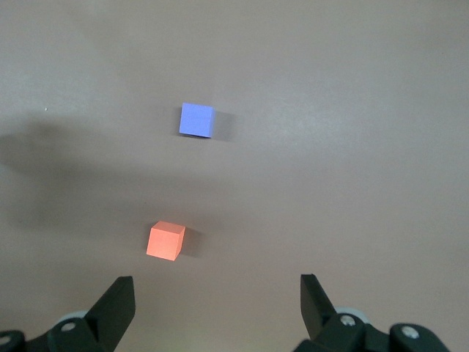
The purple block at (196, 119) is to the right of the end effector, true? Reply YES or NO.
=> NO.
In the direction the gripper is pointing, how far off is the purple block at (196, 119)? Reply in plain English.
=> It's 16.3 inches.
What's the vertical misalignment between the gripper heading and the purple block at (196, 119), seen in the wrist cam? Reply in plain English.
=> A correction of 5.0 inches up.
